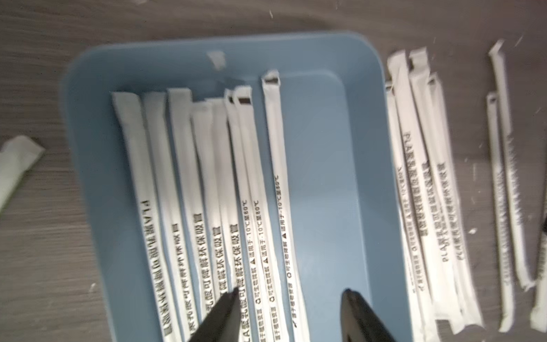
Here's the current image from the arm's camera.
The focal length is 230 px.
**Question:** what depth is point 343,236 at
Measure in cm. Digits only.
**Answer:** 19.4

**Question:** the depth at point 534,218 in cm? Digits only.
**Answer:** 24.6

**Question:** Depth reading at point 273,52 in cm? Digits only.
**Answer:** 15.6

**Question:** Estimate the distance between the camera and point 305,271. Measure in cm. Digits only.
**Answer:** 18.6

**Question:** Estimate how far from the lens point 272,257 is. Measure in cm. Digits only.
**Answer:** 18.0

**Question:** Give me the direct distance from point 343,236 to point 273,52. Measure in cm. Digits only.
**Answer:** 14.4

**Question:** What's the distance from my viewpoint to point 527,248 in cm? Digits only.
**Answer:** 24.5

